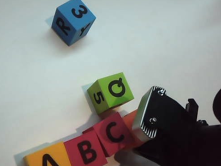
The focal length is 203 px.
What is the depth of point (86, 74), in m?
0.38
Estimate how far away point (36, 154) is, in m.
0.26
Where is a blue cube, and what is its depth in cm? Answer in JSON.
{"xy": [73, 20], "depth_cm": 34.1}
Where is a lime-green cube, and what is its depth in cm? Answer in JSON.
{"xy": [111, 92], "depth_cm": 32.7}
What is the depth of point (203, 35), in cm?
53.5
